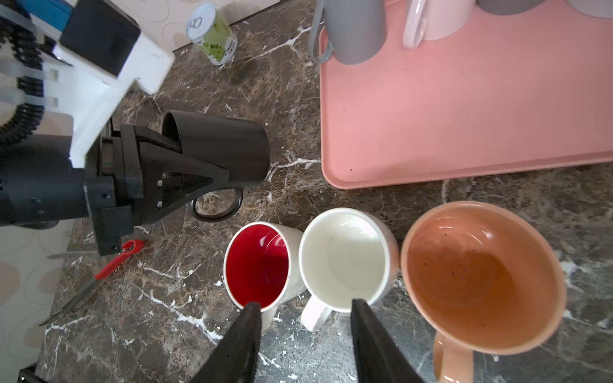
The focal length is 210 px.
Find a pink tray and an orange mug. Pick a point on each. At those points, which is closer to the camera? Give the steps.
Pink tray: pixel (496, 100), depth ≈ 23.8 cm
Orange mug: pixel (484, 275), depth ≈ 20.4 cm
Compare the depths: 20.4 < 23.8
Closer: orange mug
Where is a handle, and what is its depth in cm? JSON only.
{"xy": [452, 356], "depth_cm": 14.5}
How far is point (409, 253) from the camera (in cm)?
16.4
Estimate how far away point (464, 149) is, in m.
0.240
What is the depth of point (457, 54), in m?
0.265
